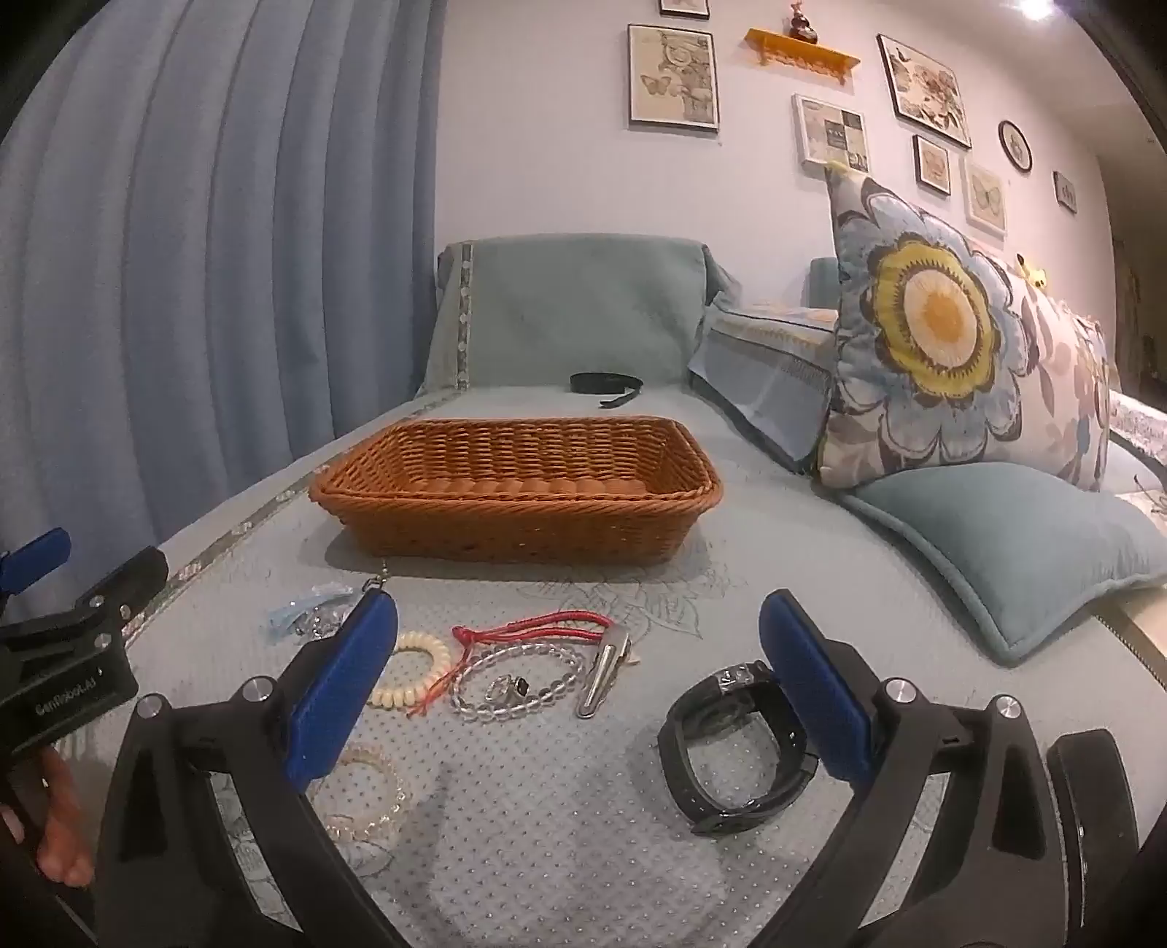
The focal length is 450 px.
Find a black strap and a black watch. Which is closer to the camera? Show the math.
Black strap: at (585, 383), depth ≈ 109.7 cm
Black watch: at (727, 696), depth ≈ 15.0 cm
Compare the depths: 15.0 < 109.7
Answer: black watch
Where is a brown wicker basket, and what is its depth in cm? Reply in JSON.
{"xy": [439, 511], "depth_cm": 26.2}
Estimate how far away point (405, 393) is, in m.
1.180
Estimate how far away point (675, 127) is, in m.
1.119
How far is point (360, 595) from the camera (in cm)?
26.7
